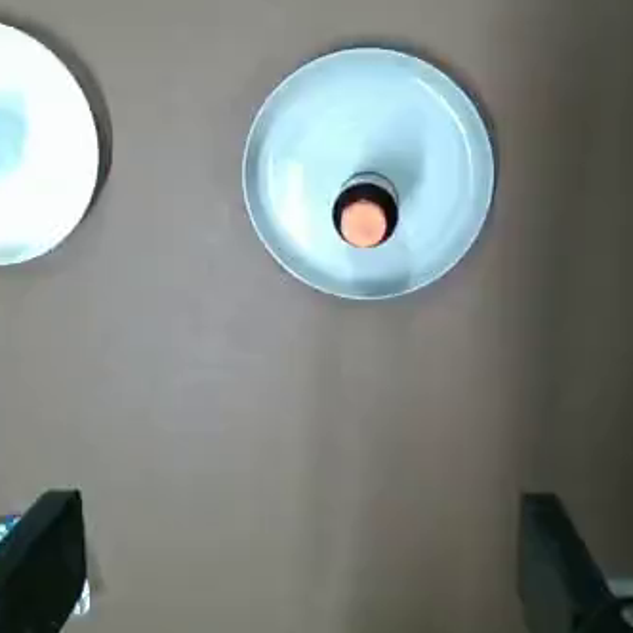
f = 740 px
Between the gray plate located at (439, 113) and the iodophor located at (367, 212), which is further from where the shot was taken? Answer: gray plate
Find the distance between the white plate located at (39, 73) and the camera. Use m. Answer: 0.543
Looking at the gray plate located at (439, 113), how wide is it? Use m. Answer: 0.186
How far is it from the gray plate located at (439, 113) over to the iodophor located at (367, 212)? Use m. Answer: 0.124
